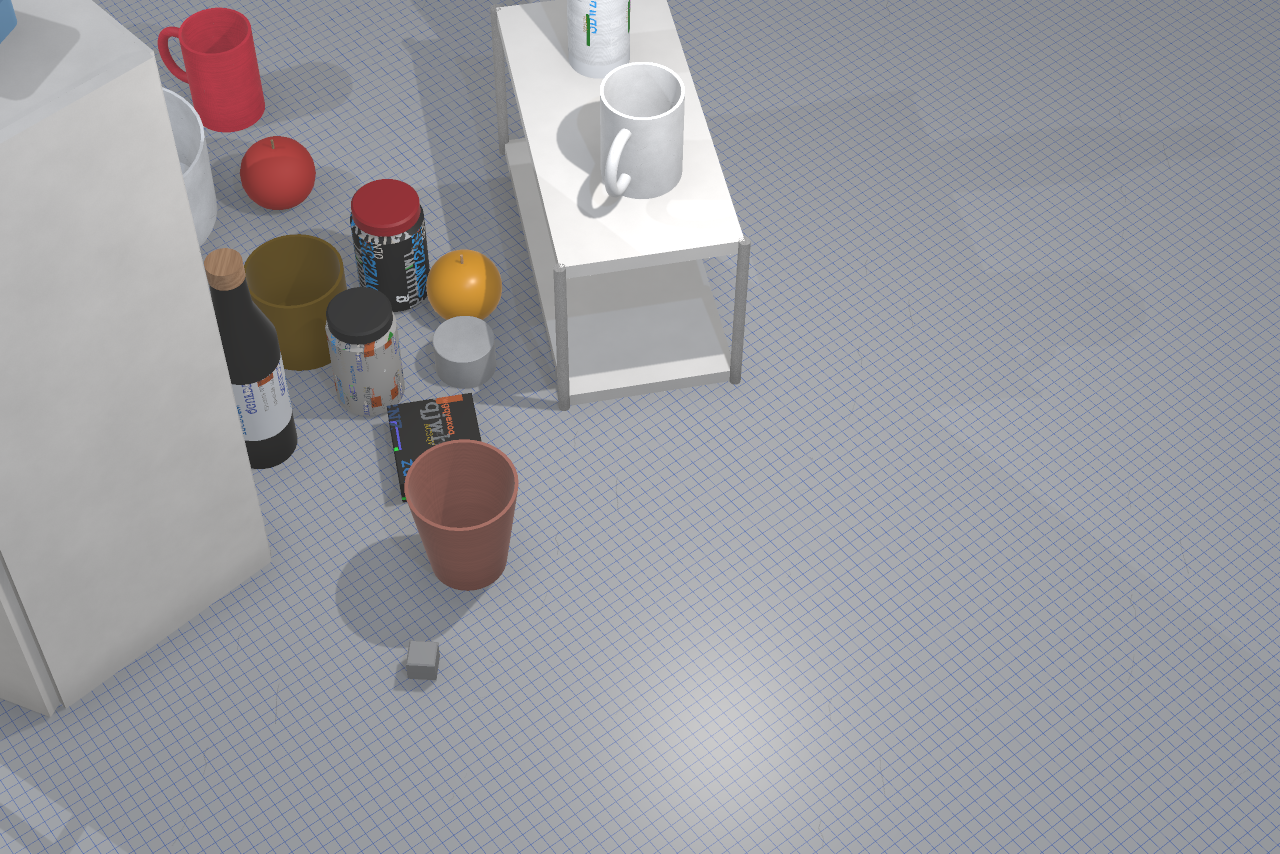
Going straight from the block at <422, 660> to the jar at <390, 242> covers 0.4 metres.
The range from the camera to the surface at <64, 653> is 1.6 metres.
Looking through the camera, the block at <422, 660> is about 1.6 metres away.
